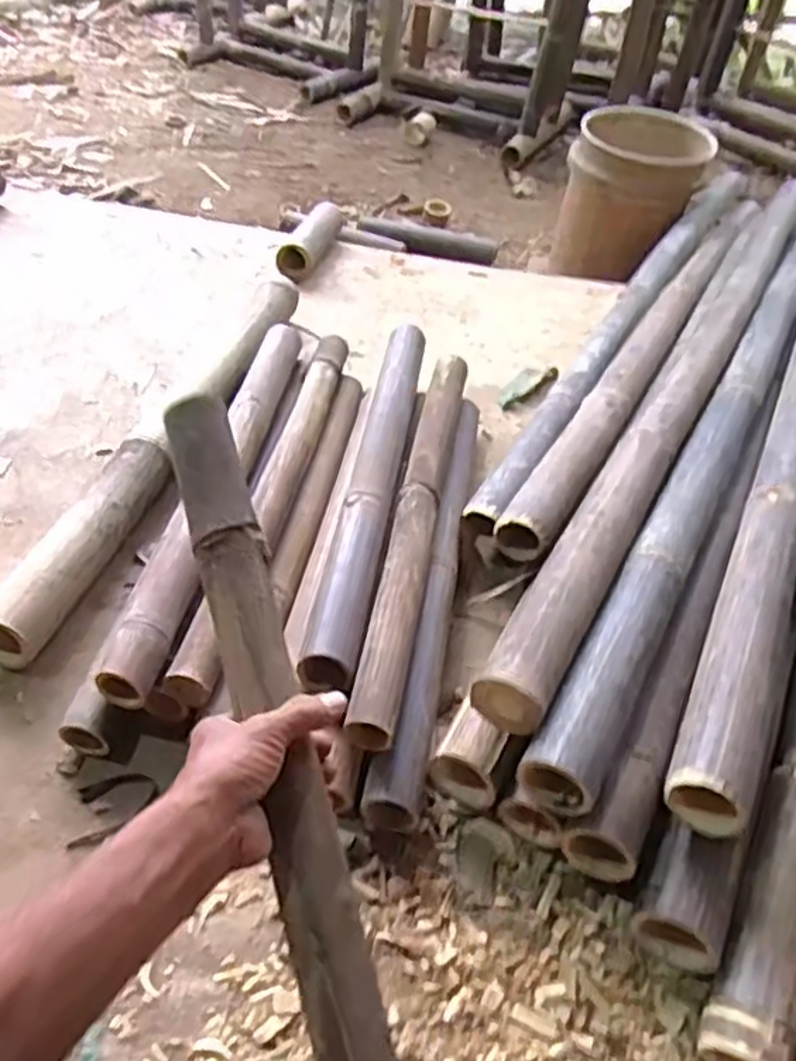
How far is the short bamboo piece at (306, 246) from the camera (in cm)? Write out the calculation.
Edges: (338, 206), (283, 275)
True size ≈ 17.7 cm
Size in the image = √((338 - 283)² + (275 - 206)²) = 88 px
Focal length ≈ 810 px
Distance = focal length × true size / size in the image = 810 × 17.7 / 88 = 162.9 cm
